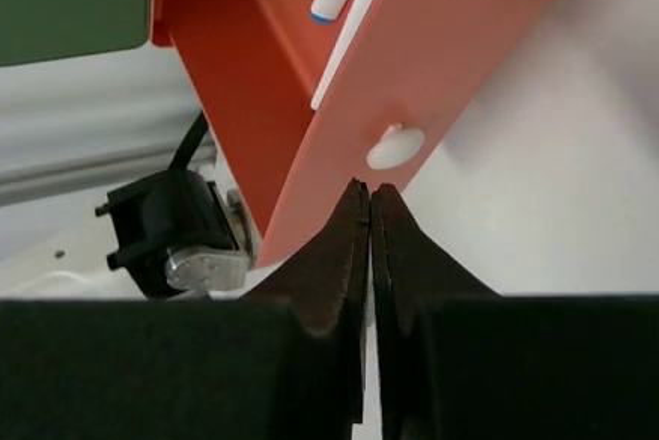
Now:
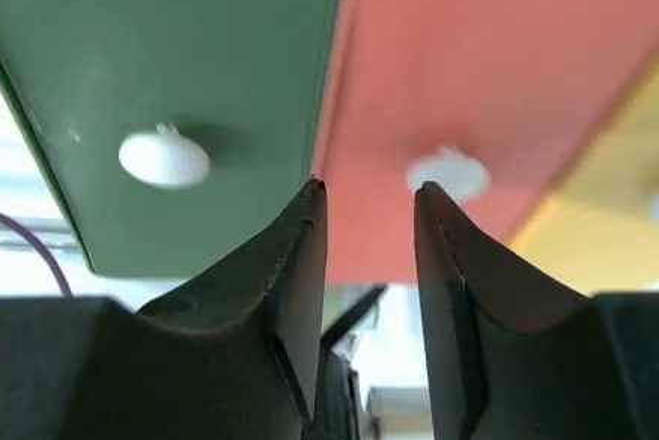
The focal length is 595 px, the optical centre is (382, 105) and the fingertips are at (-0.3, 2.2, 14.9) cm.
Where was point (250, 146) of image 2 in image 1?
out of view
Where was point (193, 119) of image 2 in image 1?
out of view
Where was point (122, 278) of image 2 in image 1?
[10, 64]
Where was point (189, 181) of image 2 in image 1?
out of view
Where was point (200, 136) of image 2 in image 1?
out of view
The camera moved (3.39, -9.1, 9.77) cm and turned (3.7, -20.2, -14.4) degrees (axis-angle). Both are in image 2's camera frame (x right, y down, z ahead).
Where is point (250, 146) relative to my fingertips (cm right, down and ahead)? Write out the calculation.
In image 1: out of view, so can't triangulate
Depth ≈ 14.9 cm
Right of the camera = (x − centre x) × depth / focal length = (250 − 382) × 14.9 / 595 = -3.3 cm
Down from the camera = (y − centre y) × depth / focal length = (146 − 105) × 14.9 / 595 = 1.0 cm
Offset = (right, down, depth) − fingertips = (-3.3, 1.0, 14.9) − (-0.3, 2.2, 14.9) = (-3.0, -1.2, 0.0) cm
Between the fingers? maybe
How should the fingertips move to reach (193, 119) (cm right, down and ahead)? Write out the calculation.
In image 1: out of view, so can't triangulate
Depth ≈ 13.9 cm
Right of the camera = (x − centre x) × depth / focal length = (193 − 382) × 13.9 / 595 = -4.4 cm
Down from the camera = (y − centre y) × depth / focal length = (119 − 105) × 13.9 / 595 = 0.3 cm
Offset = (right, down, depth) − fingertips = (-4.4, 0.3, 13.9) − (-0.3, 2.2, 14.9) = (-4.1, -1.9, -1.0) cm
Between the fingers? no
